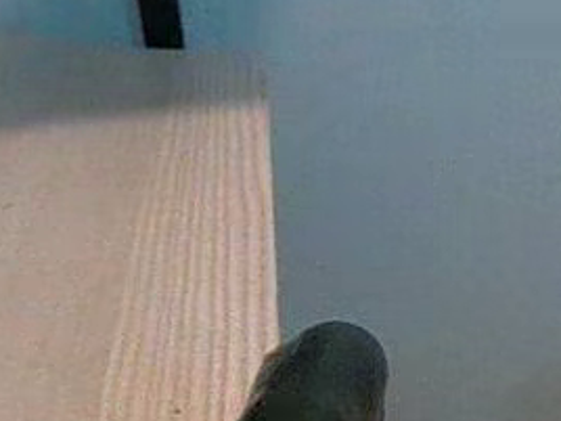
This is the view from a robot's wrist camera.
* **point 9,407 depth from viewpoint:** 24 cm
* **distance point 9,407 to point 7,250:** 8 cm
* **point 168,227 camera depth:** 31 cm
